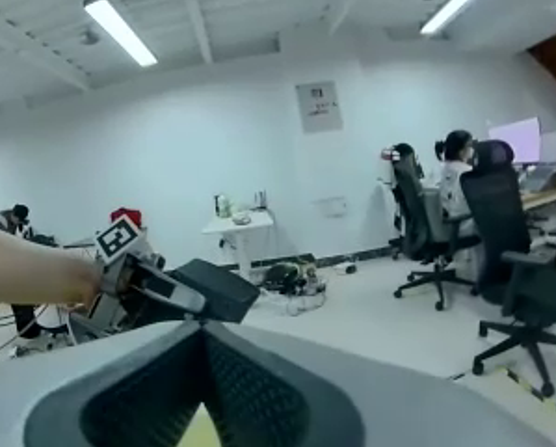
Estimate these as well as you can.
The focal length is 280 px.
The calculator at (214, 289) lies at roughly 36 centimeters from the camera.
Weighing the spot at (447, 341) against the spot at (45, 121) for camera distance, the nearer is the spot at (447, 341).
Of the spot at (367, 49) and the spot at (417, 228), the one with the larger depth is the spot at (367, 49).
The spot at (343, 0) sits 236 centimeters from the camera.
The distance between the lens and the spot at (49, 118) is 293 centimeters.
